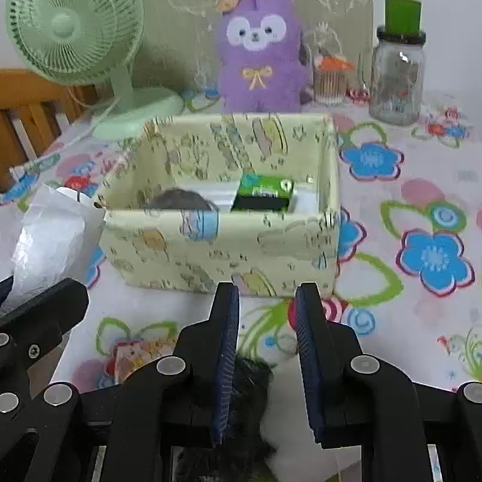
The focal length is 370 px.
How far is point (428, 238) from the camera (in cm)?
35.1
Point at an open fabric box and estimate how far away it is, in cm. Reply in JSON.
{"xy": [220, 247], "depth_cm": 26.9}
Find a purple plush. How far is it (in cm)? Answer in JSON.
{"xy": [259, 55], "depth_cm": 51.6}
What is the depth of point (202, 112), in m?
0.609
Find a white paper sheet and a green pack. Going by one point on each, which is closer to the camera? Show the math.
White paper sheet: pixel (304, 450), depth: about 19.7 cm
Green pack: pixel (265, 187), depth: about 35.2 cm
Comparison: 19.7 < 35.2
Closer: white paper sheet
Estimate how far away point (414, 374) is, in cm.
24.5
